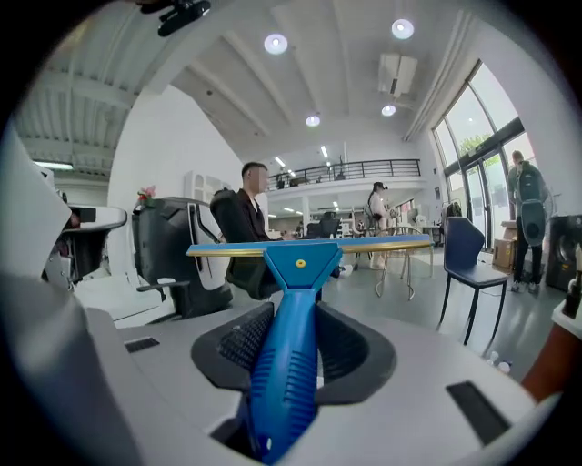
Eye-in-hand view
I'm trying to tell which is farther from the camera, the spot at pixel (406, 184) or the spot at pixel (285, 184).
the spot at pixel (285, 184)

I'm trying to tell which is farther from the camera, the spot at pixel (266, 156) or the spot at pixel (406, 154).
the spot at pixel (266, 156)

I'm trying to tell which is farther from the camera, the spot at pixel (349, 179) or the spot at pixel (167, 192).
the spot at pixel (349, 179)

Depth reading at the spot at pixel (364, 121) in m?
~4.67 meters

